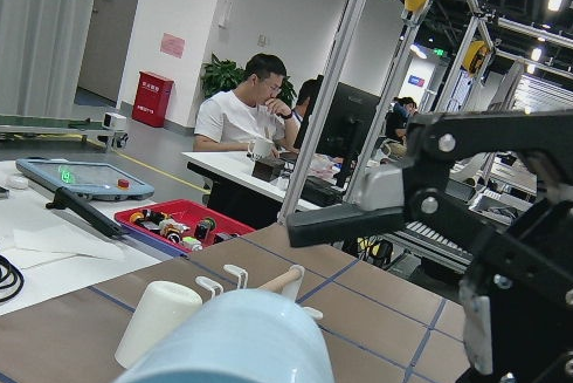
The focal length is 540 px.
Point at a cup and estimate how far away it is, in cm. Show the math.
Pixel: (167, 305)
Edge pixels: (120, 341), (185, 286)
Size in the image = √((185 - 120)² + (341 - 286)²) = 85 px
Physical size ≈ 8.4 cm
Distance = focal length × physical size / size in the image = 540 × 8.4 / 85 = 53.4 cm
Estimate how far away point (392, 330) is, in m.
1.047
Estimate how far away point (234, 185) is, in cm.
219.6
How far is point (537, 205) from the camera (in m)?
0.182
